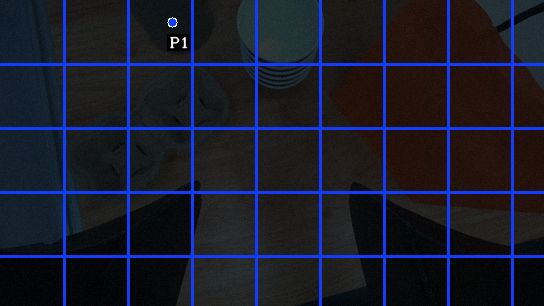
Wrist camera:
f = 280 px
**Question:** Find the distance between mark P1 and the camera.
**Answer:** About 34.9 cm

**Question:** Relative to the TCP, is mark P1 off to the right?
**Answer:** No

